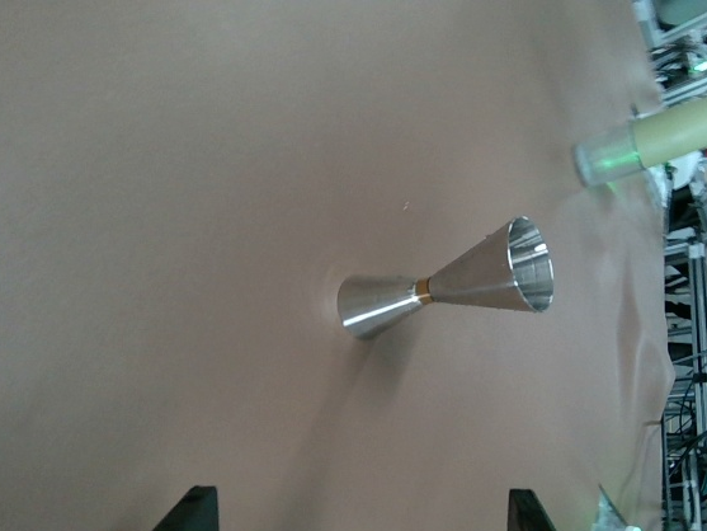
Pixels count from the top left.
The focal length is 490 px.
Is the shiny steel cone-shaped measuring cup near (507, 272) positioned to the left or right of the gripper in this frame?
right
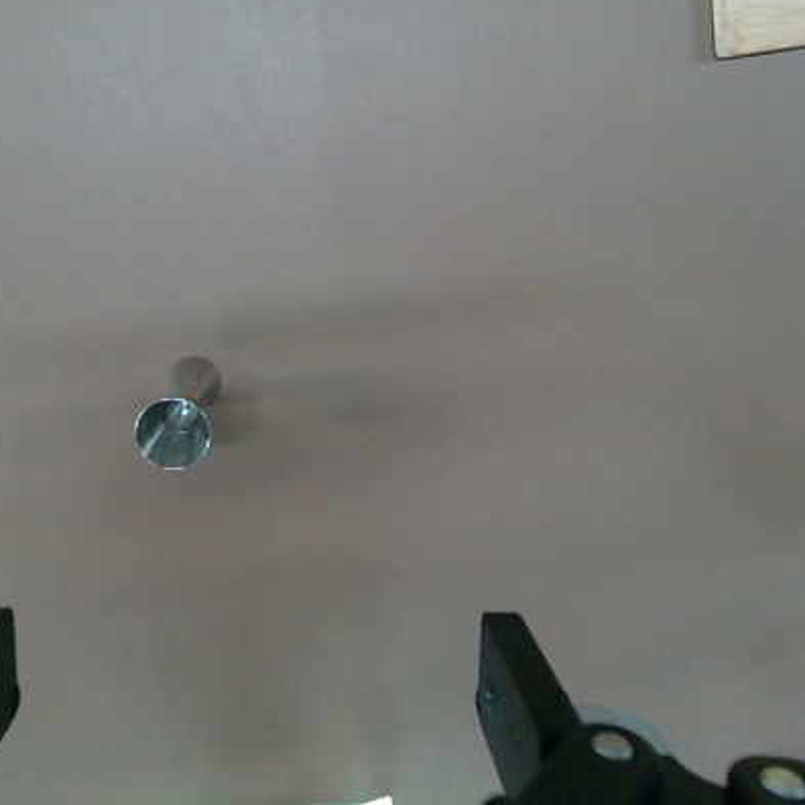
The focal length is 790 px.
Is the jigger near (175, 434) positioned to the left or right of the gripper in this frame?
left
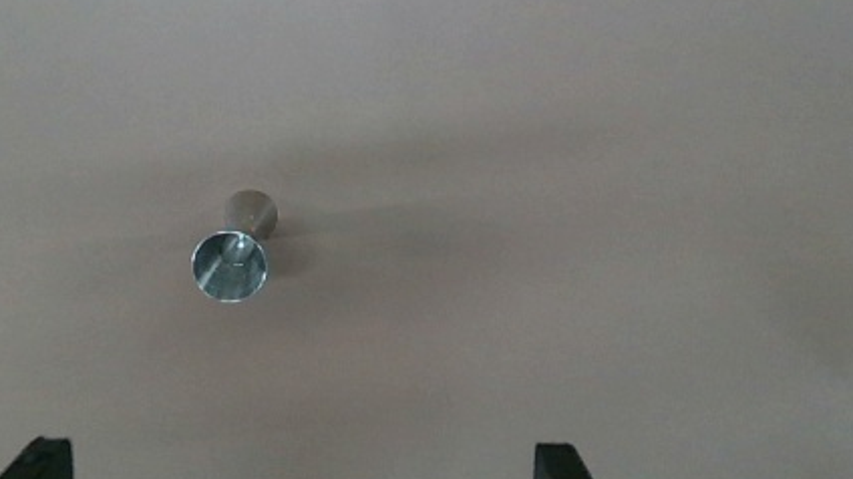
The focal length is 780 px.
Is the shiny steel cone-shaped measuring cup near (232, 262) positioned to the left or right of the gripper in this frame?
left
